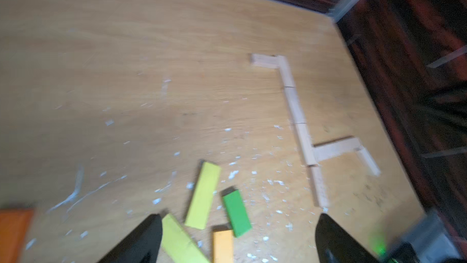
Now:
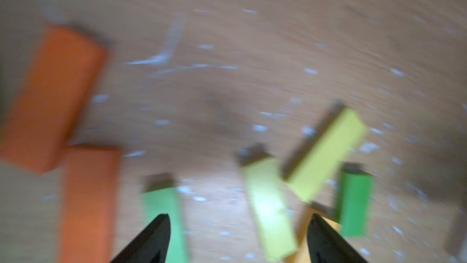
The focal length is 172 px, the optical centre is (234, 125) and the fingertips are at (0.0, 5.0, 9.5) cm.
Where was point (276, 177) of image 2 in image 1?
[177, 225]
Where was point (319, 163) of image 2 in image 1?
[200, 200]
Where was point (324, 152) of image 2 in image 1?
[201, 193]
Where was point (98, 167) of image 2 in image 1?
out of view
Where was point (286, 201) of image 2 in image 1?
[192, 237]
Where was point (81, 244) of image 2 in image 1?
out of view
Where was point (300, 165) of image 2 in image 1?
[189, 208]
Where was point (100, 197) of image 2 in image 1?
out of view
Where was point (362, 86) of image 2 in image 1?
[211, 145]
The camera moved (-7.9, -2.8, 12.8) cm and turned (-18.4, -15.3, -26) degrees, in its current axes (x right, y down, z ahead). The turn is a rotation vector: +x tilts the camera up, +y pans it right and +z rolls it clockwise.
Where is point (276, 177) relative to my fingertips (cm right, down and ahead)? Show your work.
Same point in image 1: (177, 225)
Lens distortion: small
Without the rotation = (177, 225) rotated by (18.4, 15.3, 26) degrees = (207, 139)
Parallax in x = 207 - 276 = -69 px
Pixels from centre = 207 - 234 = -27 px
Depth = (focal length * move right - pixels from centre * move ahead) / parallax = (172 * (-7.9) - (-27) * 12.8) / (-69) = (-1358.8 - (-345.6)) / (-69) = -1013.2 / (-69) = 14.7 cm
Right of the camera: about 3.6 cm
Down from the camera: about 4.2 cm
From the fingertips = (right, down, depth) - fingertips = (3.6, 4.2, 14.7) - (0.0, 5.0, 9.5) = (3.6, -0.8, 5.2) cm
Is that point where the fingertips would close? no
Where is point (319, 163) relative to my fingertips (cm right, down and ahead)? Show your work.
Same point in image 1: (200, 200)
Lens distortion: small
Without the rotation = (200, 200) rotated by (18.4, 15.3, 26) degrees = (231, 131)
Parallax in x = 231 - 319 = -88 px
Pixels from centre = 231 - 234 = -3 px
Depth = (focal length * move right - pixels from centre * move ahead) / parallax = (172 * (-7.9) - (-3) * 12.8) / (-88) = (-1358.8 - (-38.4)) / (-88) = -1320.4 / (-88) = 15.0 cm
Right of the camera: about 7.4 cm
Down from the camera: about 3.1 cm
From the fingertips = (right, down, depth) - fingertips = (7.4, 3.1, 15.0) - (0.0, 5.0, 9.5) = (7.4, -1.9, 5.5) cm
Is that point where the fingertips would close? no
